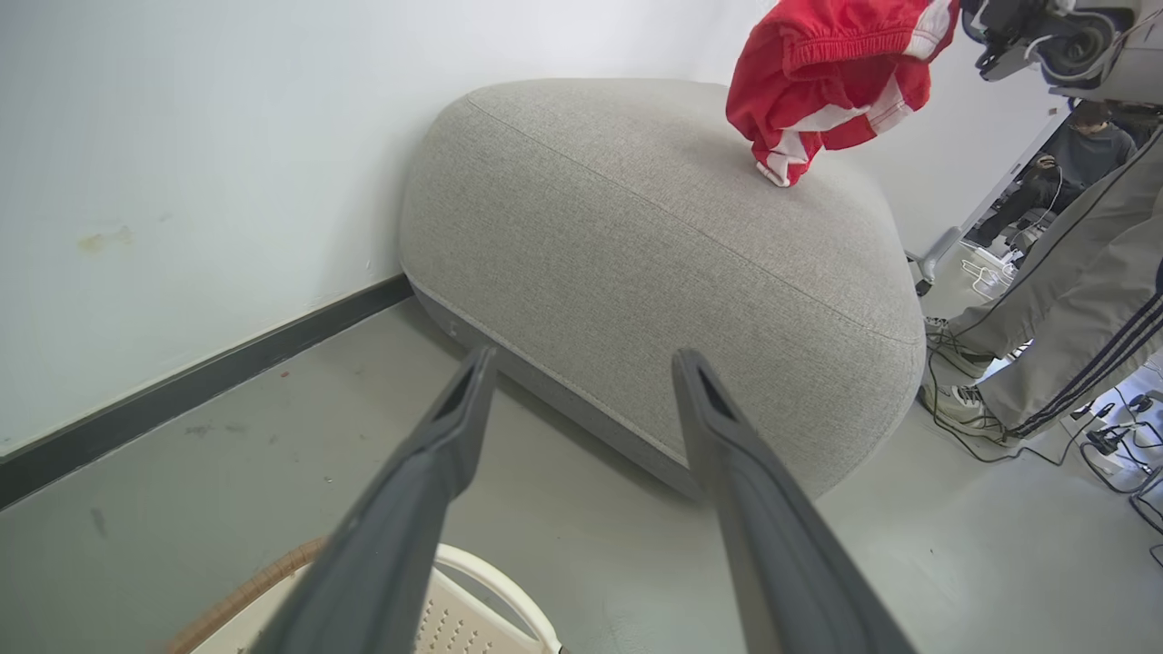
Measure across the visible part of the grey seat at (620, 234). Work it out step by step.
True span ≈ 52.6 cm
Edges: (439, 117), (901, 416)
Span in the image = √((901 − 439)² + (416 − 117)²) = 550 px
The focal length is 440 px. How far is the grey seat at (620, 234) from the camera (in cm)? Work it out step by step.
Distance = focal length × true span ÷ span in the image = 440 × 52.6 ÷ 550 = 42.1 cm
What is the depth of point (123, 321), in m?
0.336
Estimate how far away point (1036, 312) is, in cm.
103.4
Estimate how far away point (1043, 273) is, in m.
1.012
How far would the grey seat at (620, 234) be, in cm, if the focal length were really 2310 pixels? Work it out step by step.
Distance = focal length × true span ÷ span in the image = 2310 × 52.6 ÷ 550 = 220.9 cm
